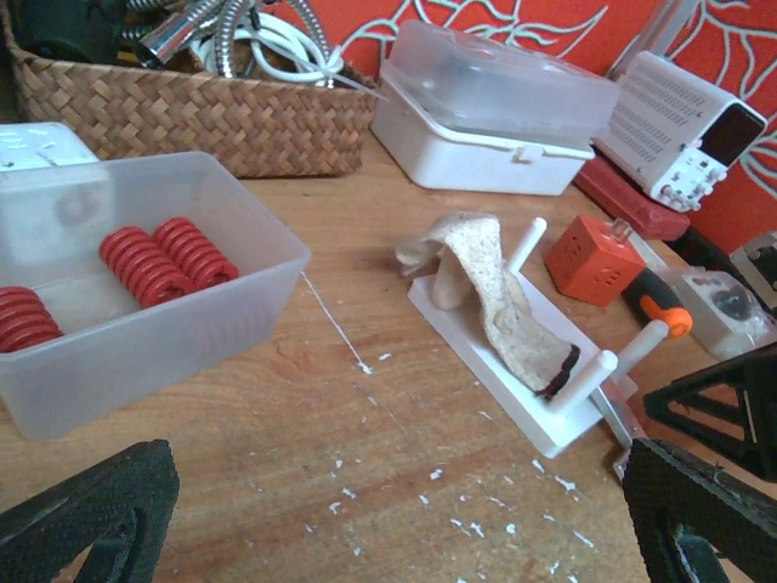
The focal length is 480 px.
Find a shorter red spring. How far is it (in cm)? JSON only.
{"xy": [136, 260], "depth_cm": 26.1}
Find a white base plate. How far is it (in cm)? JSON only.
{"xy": [551, 431], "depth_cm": 30.2}
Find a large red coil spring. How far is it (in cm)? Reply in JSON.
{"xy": [179, 237], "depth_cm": 28.9}
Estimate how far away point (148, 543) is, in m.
0.086
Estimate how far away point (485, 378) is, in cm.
33.0
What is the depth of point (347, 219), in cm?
42.4
